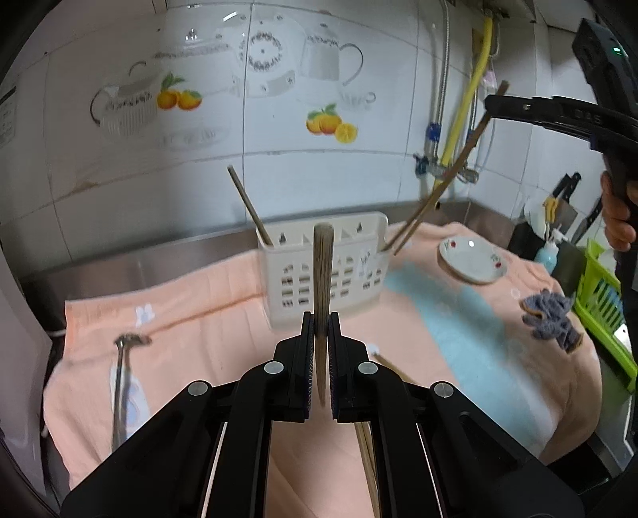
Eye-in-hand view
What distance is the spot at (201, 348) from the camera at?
Maybe 29.4 centimetres.
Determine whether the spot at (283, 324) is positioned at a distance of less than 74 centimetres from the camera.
yes
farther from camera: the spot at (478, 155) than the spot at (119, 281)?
yes
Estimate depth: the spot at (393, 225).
51.2 centimetres, roughly.
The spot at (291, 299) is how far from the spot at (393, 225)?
Around 30.2 centimetres, point to point.
